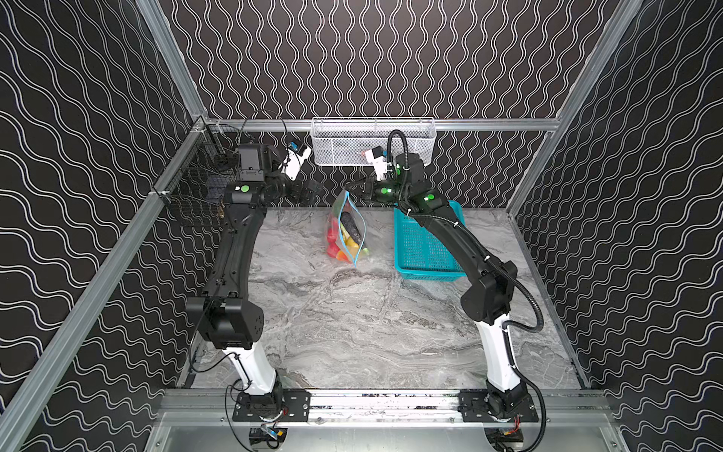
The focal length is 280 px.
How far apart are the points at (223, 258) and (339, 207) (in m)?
0.367
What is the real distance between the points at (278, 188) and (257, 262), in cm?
49.8
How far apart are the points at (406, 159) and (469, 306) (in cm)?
35.0
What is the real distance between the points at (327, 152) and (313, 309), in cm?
51.8
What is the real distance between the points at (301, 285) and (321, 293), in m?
0.081
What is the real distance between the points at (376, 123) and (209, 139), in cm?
56.0
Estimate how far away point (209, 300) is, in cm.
46.9
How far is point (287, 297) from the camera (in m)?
0.968
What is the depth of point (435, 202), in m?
0.648
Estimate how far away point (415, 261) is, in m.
1.058
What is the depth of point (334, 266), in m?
1.044
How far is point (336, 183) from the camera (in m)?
0.700
